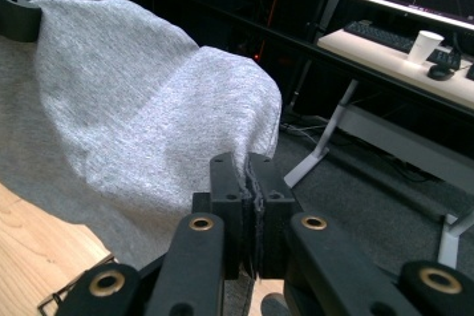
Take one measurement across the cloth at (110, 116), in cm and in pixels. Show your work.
Actual size ≈ 15.0 cm
Endpoints: (50, 211), (170, 25)
Size in the image = √((170 − 50)² + (211 − 25)²) = 221 px
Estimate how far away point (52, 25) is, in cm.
16.0
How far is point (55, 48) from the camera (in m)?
0.162
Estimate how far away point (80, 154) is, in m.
0.160
